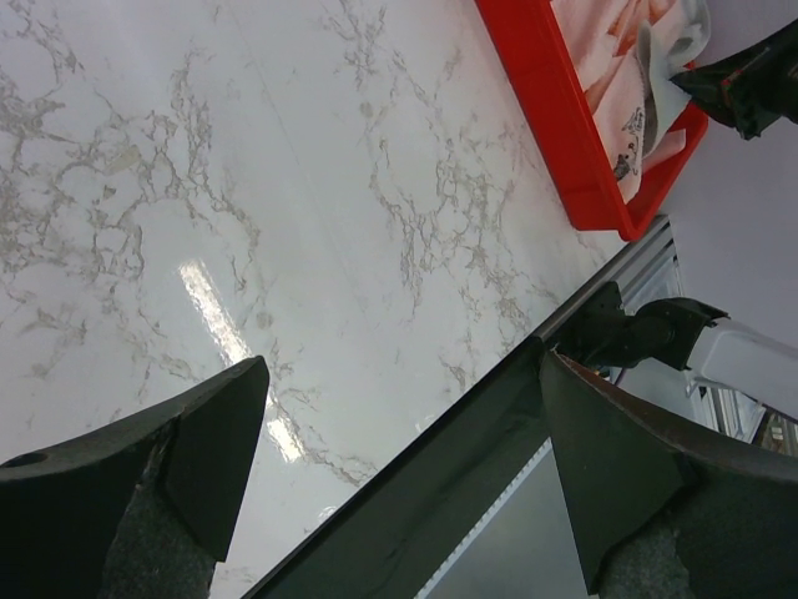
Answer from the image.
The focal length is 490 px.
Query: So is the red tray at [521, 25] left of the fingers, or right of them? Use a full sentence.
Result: Horizontally, the red tray at [521, 25] is offset from the gripper to the right.
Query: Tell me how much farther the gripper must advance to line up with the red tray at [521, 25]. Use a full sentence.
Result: Counting only the direction the gripper points, the red tray at [521, 25] is ahead of the jaw tips by 0.42 meters.
